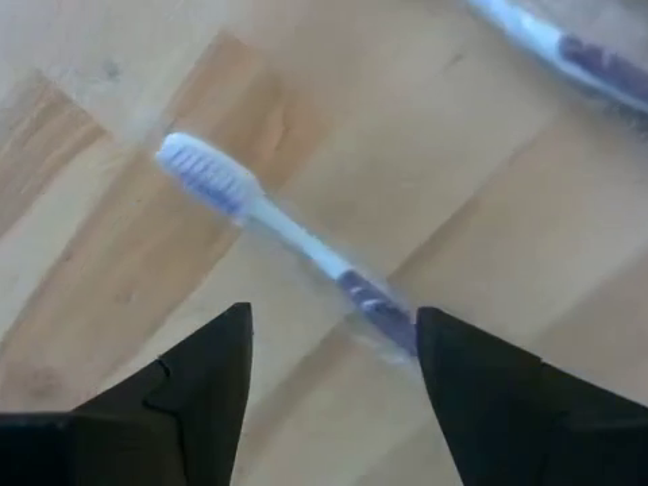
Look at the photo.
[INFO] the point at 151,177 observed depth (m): 0.182
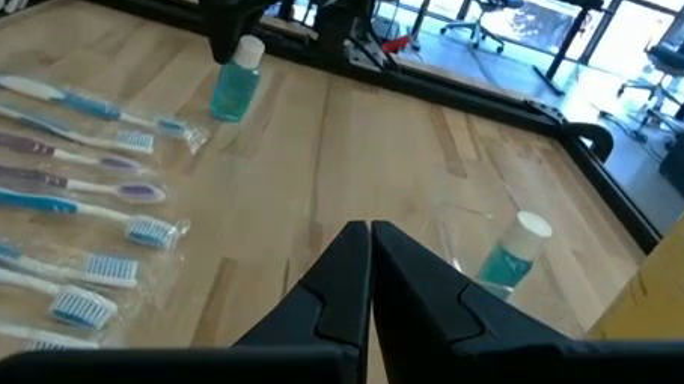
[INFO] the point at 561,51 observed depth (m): 4.310
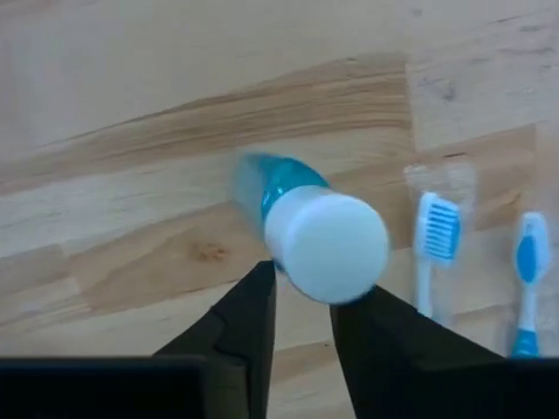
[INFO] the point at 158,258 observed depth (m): 0.182
